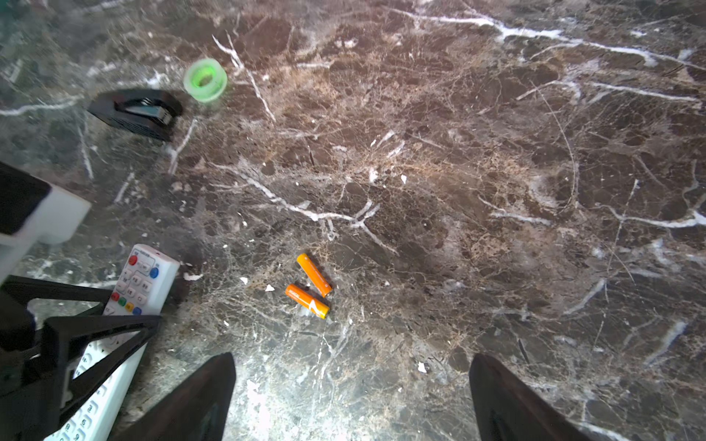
If the gripper has to get away from the black stapler, which way should it move vertically in the image, down or up?
=> down
Relative to the remote, is the gripper on the right or the left in this photo?
=> right
To widen the gripper's gap from the black stapler, is a move to the left or to the right needed?
=> right
The black stapler won't move. To reach it, does the remote go up or down in the image?
=> up
